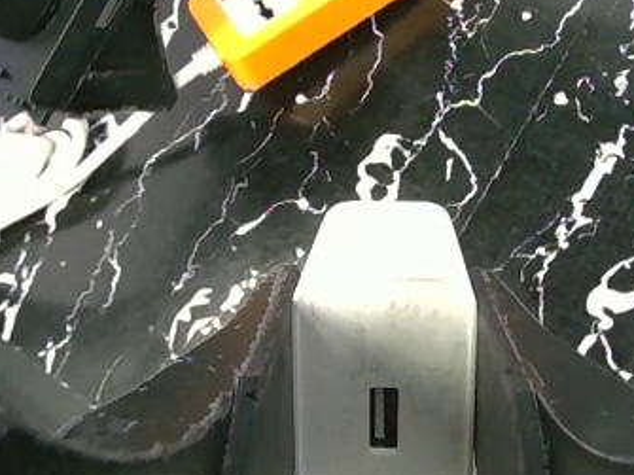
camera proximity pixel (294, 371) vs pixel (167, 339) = pixel (294, 371)
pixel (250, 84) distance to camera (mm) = 380
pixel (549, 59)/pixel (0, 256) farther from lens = pixel (0, 256)
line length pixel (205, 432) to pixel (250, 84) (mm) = 322
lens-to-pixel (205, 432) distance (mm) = 74
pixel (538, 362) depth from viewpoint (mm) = 94
